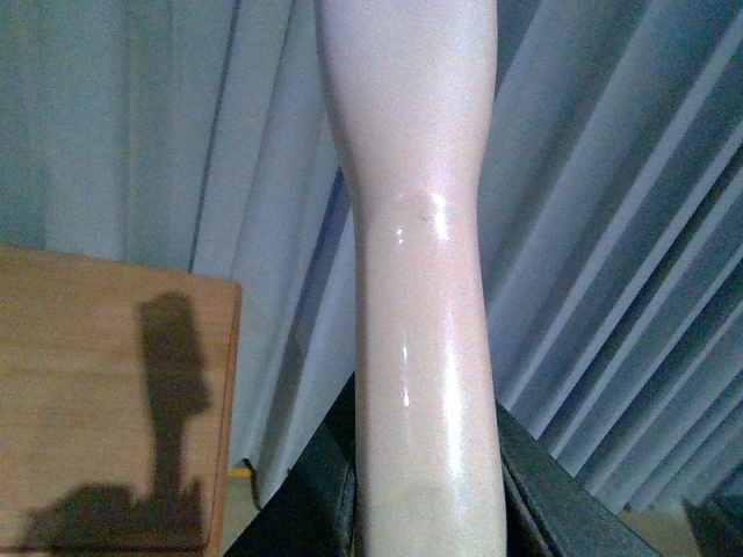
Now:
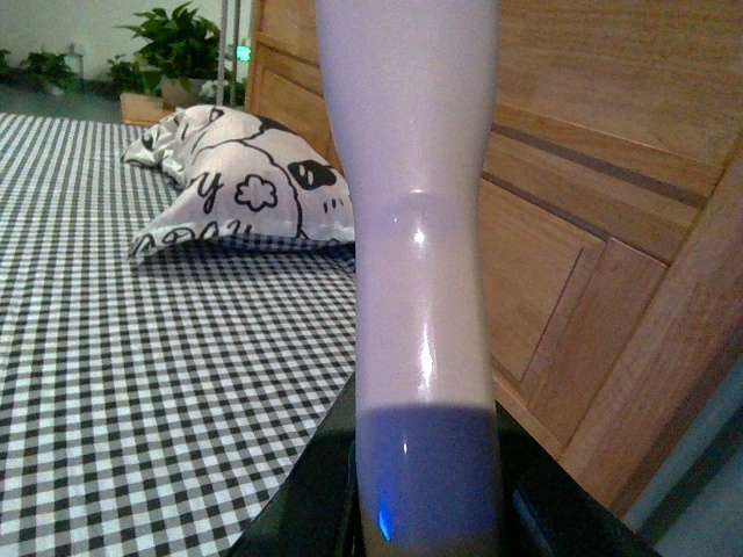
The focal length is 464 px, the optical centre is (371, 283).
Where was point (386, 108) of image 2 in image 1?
moved
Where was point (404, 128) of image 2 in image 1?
moved
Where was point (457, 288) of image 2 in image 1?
moved
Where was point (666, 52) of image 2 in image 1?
out of view
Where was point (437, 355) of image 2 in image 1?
moved
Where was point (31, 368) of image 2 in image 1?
out of view
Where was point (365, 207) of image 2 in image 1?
moved
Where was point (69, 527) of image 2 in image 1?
out of view
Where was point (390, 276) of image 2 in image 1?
moved
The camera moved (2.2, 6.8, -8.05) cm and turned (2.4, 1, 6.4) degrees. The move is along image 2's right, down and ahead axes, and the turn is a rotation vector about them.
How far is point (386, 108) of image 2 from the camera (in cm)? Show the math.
Match in image 1: it moved, so can't triangulate
Estimated depth ≈ 8.8 cm
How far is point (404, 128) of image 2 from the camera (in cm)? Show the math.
Match in image 1: it moved, so can't triangulate
Estimated depth ≈ 8.6 cm
